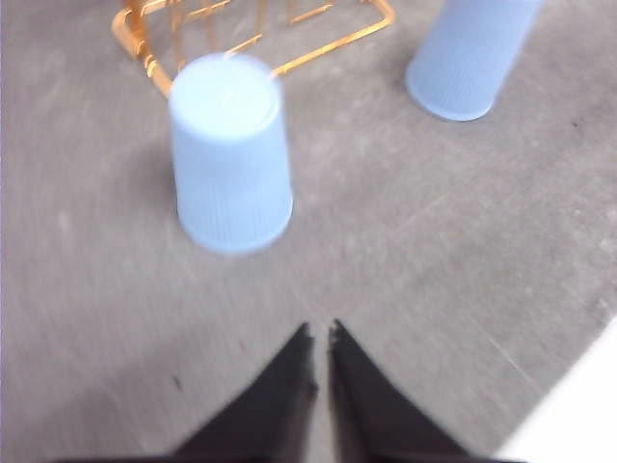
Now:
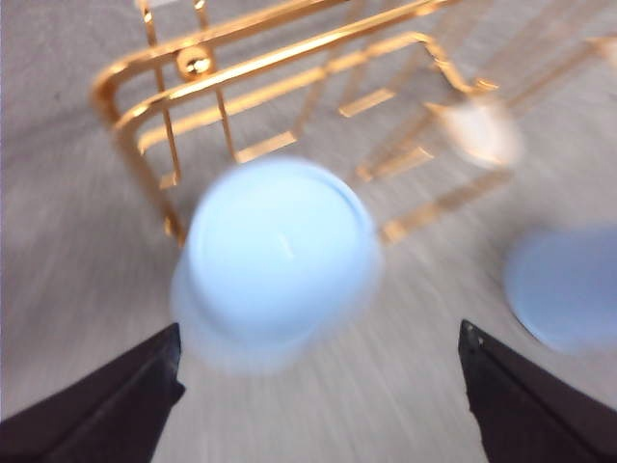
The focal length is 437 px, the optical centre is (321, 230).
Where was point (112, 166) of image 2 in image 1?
[98, 34]
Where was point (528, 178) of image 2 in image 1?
[412, 20]
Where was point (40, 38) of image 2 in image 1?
out of view
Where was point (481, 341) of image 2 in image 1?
on the gripper
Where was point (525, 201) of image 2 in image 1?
[412, 33]
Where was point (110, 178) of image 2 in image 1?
[97, 41]
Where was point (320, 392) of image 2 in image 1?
hidden
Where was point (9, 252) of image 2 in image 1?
[27, 86]
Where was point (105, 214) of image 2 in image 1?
[95, 60]
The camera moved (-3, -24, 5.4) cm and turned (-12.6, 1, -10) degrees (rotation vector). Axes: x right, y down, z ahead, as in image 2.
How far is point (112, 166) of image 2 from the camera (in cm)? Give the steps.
In image 1: (98, 34)
Lens distortion: small
With the camera's turn undone = (98, 34) rotated by (12.6, -1, 10) degrees = (106, -144)
Disparity in y = -144 - 166 = -310 px
Pixels from centre = -144 - 230 = -374 px
Depth = (focal length × move down - pixels from centre × move ahead) / disparity = (437 × (-24) - (-374) × 5.4) / (-310) = (-10488 - (-2019.6)) / (-310) = -8468.4 / (-310) = 27.3 cm
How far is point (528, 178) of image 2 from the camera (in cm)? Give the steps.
In image 1: (412, 20)
Lens distortion: small
With the camera's turn undone = (412, 20) rotated by (12.6, -1, 10) degrees = (465, -90)
Disparity in y = -90 - 178 = -268 px
Pixels from centre = -90 - 230 = -320 px
Depth = (focal length × move down - pixels from centre × move ahead) / disparity = (437 × (-24) - (-320) × 5.4) / (-268) = (-10488 - (-1728)) / (-268) = -8760 / (-268) = 32.7 cm
